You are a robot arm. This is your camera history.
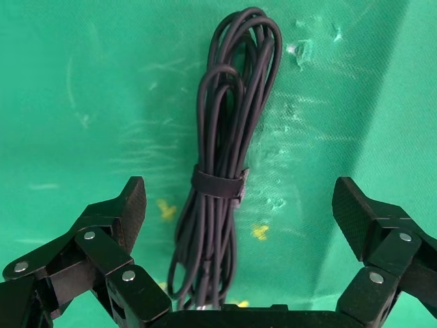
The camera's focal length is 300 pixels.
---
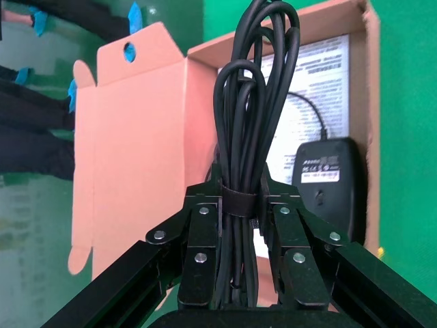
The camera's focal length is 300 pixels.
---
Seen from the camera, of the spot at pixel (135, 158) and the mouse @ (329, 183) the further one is the spot at pixel (135, 158).
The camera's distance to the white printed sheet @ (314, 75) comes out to 0.26 m.
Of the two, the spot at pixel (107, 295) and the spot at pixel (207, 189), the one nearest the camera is the spot at pixel (107, 295).
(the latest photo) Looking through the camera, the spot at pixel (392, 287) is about 0.08 m away.
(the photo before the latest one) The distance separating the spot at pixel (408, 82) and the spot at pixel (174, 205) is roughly 0.16 m.
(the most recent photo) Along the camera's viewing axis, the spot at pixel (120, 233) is 0.41 m out.
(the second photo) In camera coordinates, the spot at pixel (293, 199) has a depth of 0.13 m.
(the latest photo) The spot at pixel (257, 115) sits 0.14 m from the camera.
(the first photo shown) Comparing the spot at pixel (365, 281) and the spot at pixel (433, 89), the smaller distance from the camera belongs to the spot at pixel (365, 281).
